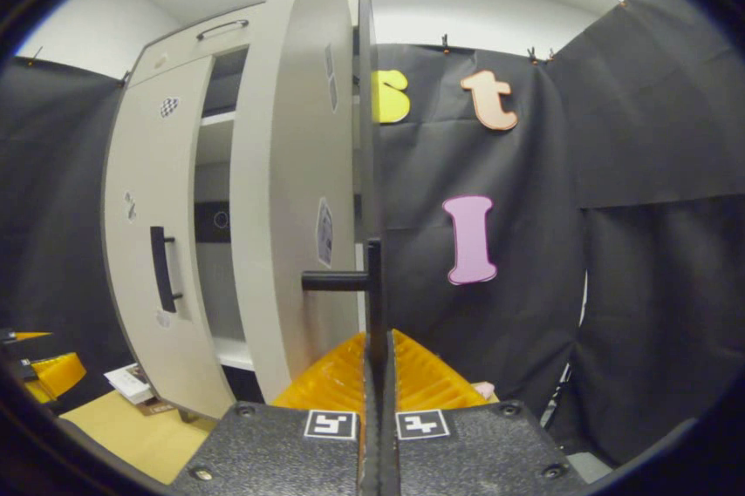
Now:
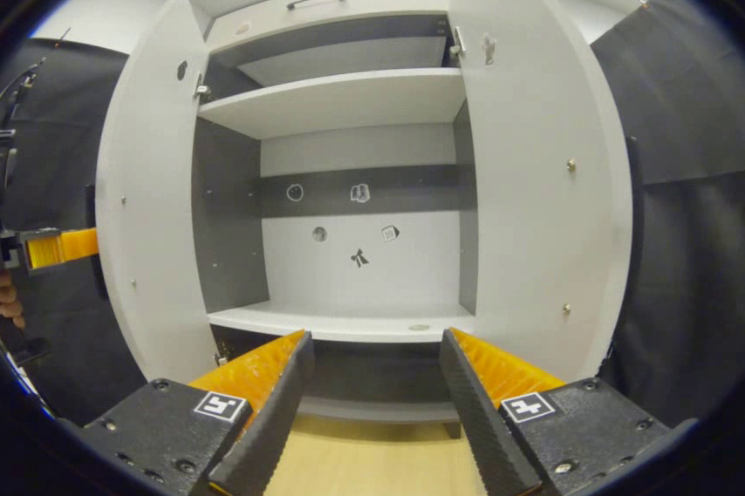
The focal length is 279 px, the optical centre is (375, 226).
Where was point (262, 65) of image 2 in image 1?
hidden
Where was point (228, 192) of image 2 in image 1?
hidden
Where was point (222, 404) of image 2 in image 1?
on the gripper
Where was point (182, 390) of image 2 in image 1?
on the gripper
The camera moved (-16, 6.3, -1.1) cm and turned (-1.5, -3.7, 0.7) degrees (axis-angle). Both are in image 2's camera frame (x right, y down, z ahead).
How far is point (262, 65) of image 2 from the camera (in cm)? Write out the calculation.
Match in image 1: hidden, so can't triangulate
Depth by eye ≈ 49.5 cm
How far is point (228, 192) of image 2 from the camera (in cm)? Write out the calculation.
Match in image 1: hidden, so can't triangulate
Depth by eye ≈ 52.6 cm
